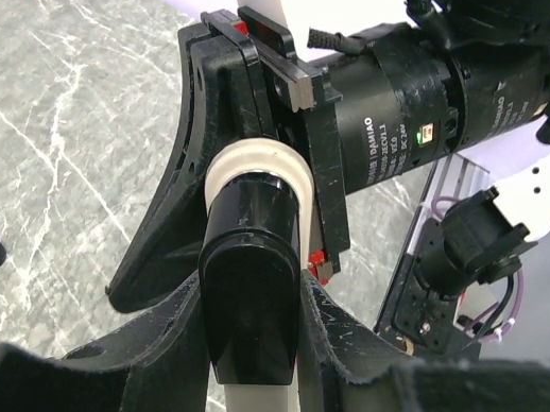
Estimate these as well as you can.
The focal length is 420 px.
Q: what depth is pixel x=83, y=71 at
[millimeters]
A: I'd estimate 578 mm.
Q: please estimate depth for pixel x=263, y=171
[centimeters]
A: That's 12.8 cm.
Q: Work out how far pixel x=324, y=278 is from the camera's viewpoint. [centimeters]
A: About 17.0 cm from the camera.
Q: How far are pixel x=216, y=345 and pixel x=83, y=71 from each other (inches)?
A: That's roughly 22.3 in.
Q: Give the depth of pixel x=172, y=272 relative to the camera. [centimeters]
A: Maybe 17.4 cm.
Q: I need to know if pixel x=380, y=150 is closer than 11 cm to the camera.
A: no
